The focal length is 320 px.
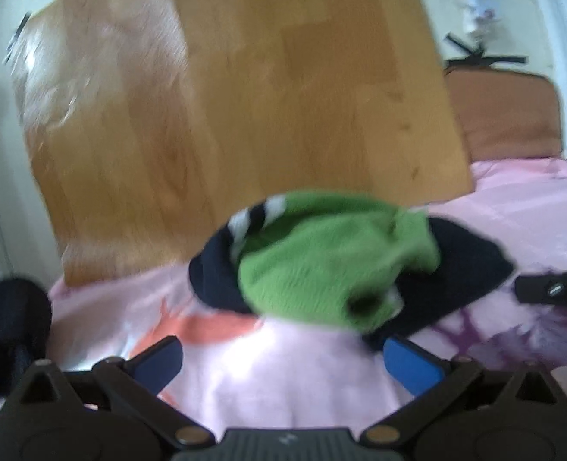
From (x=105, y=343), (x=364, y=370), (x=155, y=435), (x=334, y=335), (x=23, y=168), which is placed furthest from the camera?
(x=23, y=168)

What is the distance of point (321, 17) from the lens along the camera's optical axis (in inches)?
17.07

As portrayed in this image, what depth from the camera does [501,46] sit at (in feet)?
1.50

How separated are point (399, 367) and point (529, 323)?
5.93 inches

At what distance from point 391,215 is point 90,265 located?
507 mm

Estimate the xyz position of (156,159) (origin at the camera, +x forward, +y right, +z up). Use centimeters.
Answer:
(48.5, -20.5, 11.8)

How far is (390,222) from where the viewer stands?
0.32m

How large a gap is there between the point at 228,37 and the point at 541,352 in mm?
539

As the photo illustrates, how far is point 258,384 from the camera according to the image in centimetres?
20.4

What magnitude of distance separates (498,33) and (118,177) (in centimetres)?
78.0

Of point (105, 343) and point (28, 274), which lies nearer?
point (105, 343)

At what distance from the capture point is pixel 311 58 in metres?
0.45

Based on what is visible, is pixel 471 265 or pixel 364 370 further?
pixel 471 265

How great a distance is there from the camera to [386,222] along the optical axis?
0.31 meters

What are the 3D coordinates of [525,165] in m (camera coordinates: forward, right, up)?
(0.496, 0.482, 0.143)

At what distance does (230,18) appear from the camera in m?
0.42

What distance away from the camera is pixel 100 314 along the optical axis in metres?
0.37

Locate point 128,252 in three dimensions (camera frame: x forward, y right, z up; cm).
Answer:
(51.6, -27.3, -3.4)

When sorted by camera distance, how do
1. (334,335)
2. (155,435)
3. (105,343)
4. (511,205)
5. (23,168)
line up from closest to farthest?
1. (155,435)
2. (334,335)
3. (105,343)
4. (511,205)
5. (23,168)

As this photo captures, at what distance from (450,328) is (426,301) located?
0.03 meters

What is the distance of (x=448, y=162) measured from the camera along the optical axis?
1.634 feet

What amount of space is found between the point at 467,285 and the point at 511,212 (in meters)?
0.23

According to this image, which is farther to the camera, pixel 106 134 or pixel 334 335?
pixel 106 134
